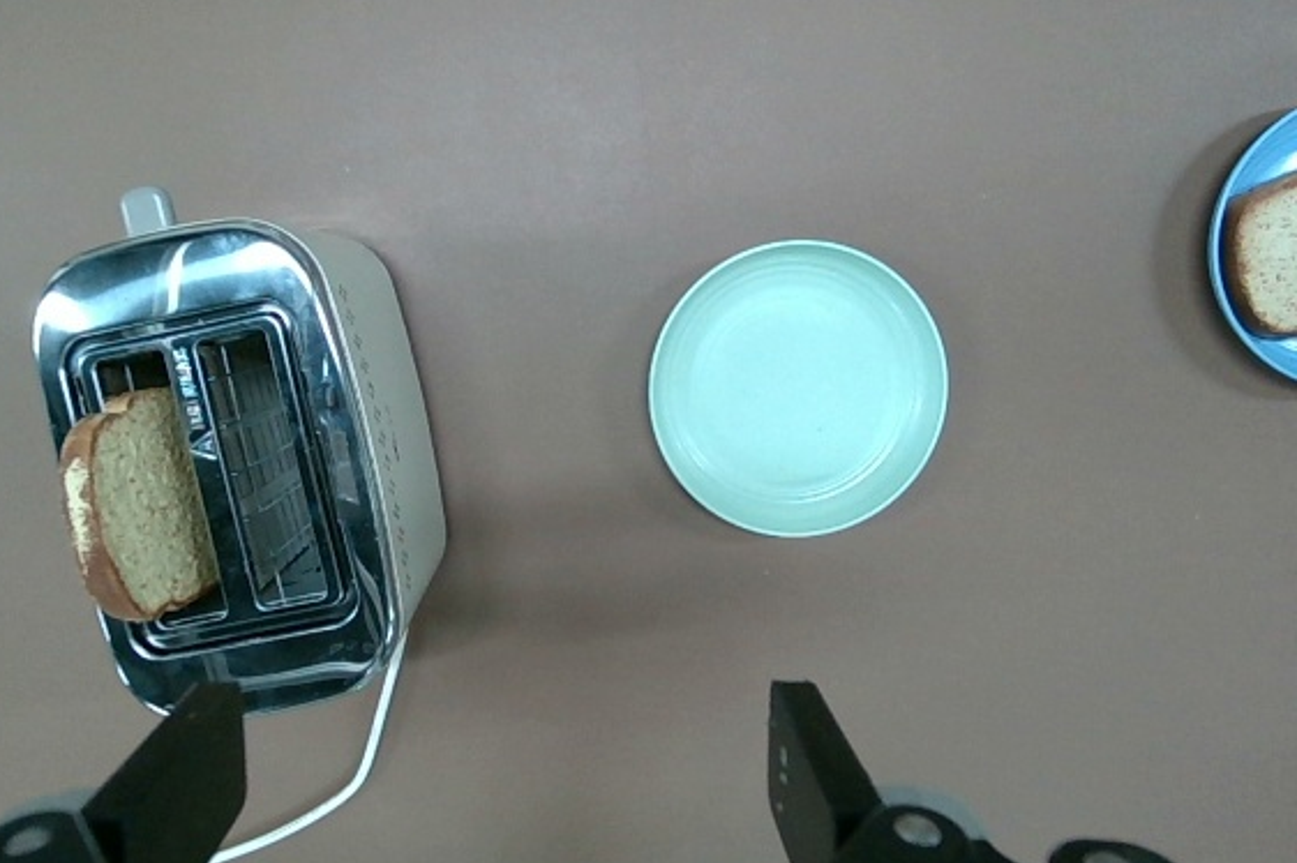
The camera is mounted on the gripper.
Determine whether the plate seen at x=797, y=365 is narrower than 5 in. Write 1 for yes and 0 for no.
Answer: 0
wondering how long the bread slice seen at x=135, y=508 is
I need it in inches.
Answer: 4.1
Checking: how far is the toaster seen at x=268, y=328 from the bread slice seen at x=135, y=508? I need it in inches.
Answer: 4.1
